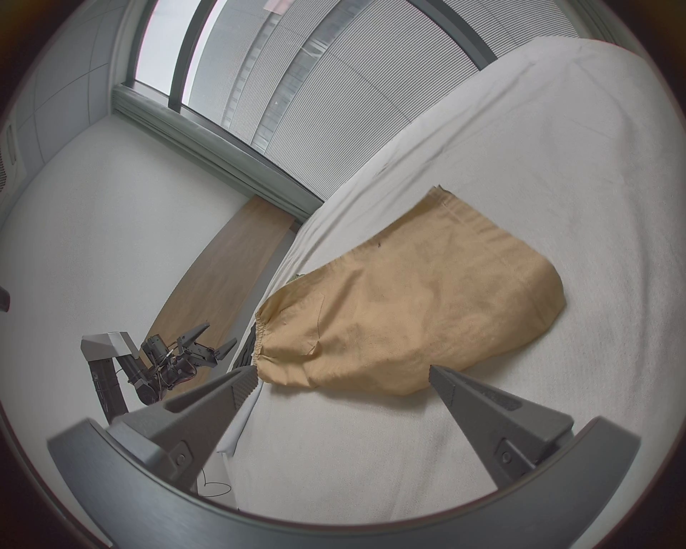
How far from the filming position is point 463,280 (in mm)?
133

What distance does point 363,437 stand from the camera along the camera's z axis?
0.14 metres

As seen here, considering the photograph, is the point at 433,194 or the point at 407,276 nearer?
the point at 407,276

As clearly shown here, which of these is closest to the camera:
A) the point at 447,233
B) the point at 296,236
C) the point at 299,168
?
the point at 447,233

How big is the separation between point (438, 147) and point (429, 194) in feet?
0.64

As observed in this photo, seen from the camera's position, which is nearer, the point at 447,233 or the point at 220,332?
the point at 447,233

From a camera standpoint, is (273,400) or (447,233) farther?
(273,400)

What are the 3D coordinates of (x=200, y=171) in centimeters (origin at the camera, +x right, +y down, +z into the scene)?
(-112.9, -82.9, 112.6)

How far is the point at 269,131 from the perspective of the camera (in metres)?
1.03

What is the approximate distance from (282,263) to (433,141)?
39.95 inches

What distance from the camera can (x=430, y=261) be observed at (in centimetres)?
19.1

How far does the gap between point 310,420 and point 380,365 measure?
161mm

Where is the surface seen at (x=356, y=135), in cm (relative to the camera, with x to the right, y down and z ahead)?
(8.4, -84.1, 95.0)

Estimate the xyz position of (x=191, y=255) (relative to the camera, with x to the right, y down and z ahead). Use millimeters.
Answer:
(-935, -128, 945)

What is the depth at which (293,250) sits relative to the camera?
1.12 meters

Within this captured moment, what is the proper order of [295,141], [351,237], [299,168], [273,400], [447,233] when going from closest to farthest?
[447,233] → [273,400] → [351,237] → [295,141] → [299,168]

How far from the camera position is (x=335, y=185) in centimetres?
124.7

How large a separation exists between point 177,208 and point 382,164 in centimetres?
132.6

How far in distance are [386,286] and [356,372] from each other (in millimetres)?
110

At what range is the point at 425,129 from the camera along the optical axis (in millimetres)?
467

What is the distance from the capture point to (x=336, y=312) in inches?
11.19

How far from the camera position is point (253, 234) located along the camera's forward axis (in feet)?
3.95

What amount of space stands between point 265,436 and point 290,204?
1.39 metres
